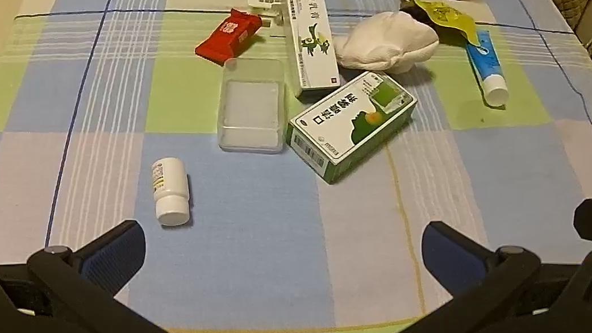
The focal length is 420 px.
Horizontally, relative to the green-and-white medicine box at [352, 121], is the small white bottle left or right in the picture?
Left

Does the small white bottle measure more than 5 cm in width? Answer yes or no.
No

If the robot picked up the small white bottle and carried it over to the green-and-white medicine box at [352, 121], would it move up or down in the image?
Up

